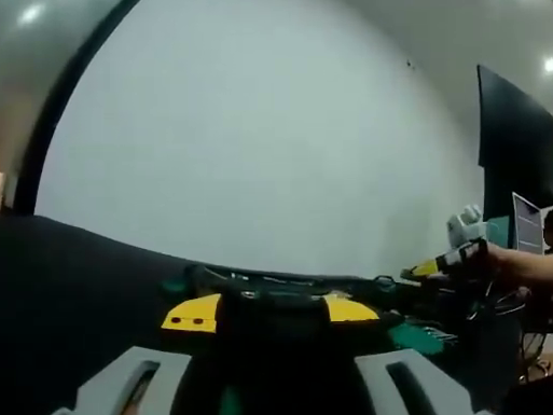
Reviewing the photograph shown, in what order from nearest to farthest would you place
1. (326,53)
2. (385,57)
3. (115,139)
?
(115,139)
(326,53)
(385,57)

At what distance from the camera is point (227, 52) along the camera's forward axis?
2.189 ft

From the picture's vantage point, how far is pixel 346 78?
934 mm

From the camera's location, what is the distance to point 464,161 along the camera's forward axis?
1.731 metres

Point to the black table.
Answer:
[38,282]

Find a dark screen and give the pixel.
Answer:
(517, 153)

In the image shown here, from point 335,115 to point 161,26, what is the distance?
79.5cm

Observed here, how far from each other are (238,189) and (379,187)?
681mm

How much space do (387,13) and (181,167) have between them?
1.765 meters

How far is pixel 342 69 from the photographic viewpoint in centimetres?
92.6

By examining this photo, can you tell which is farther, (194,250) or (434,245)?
(434,245)

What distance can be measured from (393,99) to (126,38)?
1.384 metres

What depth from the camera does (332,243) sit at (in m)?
0.853

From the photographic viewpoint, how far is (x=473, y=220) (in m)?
0.324

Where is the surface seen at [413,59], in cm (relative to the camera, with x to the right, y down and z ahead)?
(117.1, -124.1, 137.6)

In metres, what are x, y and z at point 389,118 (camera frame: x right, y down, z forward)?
(0.626, -0.487, 1.078)

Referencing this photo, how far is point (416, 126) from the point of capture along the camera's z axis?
122.9cm

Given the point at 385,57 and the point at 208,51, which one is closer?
the point at 208,51

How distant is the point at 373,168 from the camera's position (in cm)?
98.0
